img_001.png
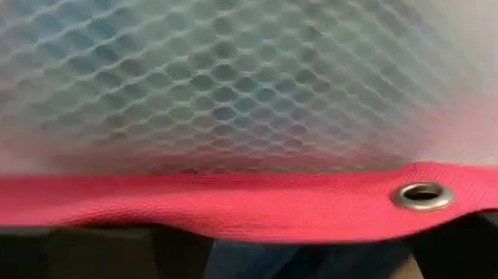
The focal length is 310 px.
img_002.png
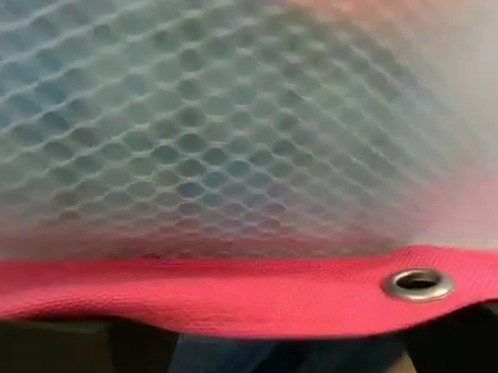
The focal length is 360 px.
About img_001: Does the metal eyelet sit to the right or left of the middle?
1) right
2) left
1)

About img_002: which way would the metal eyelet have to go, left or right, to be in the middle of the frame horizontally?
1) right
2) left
2)

